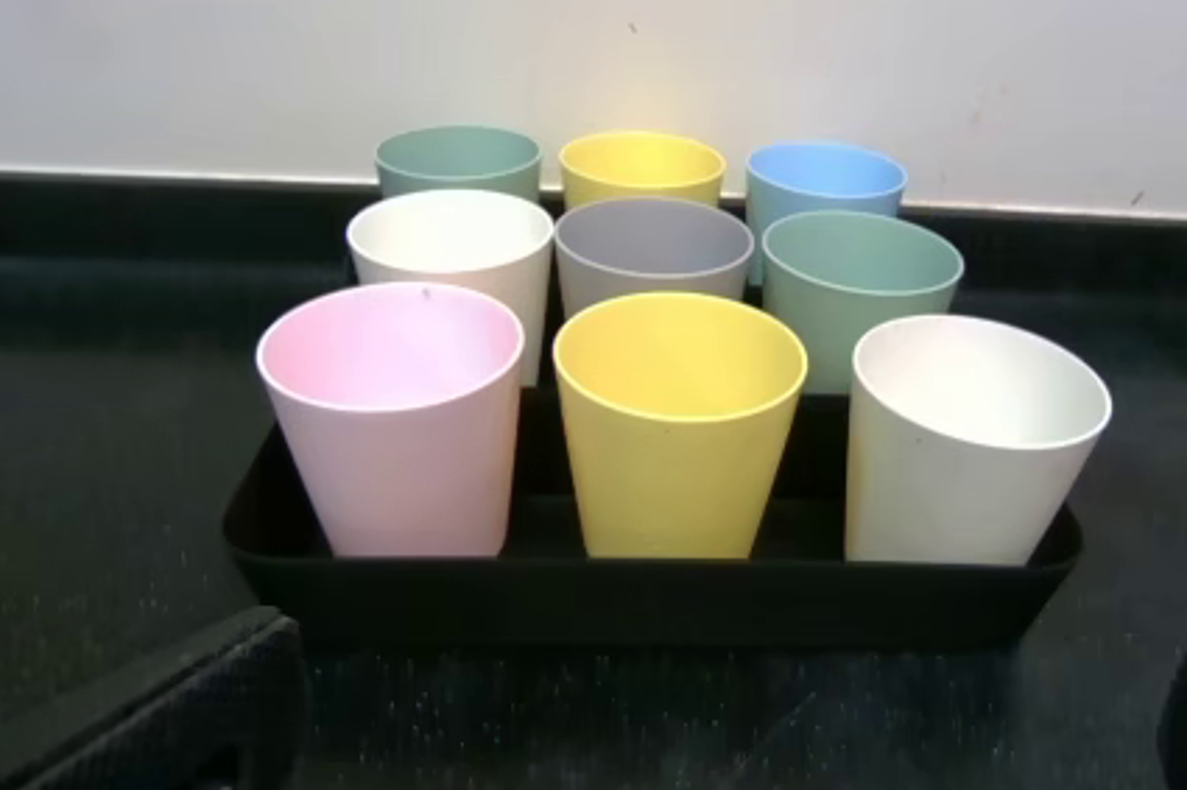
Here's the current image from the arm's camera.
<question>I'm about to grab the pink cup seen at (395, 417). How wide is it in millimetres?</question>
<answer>About 66 mm across.</answer>
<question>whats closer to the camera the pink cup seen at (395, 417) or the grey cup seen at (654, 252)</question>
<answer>The pink cup is nearer.</answer>
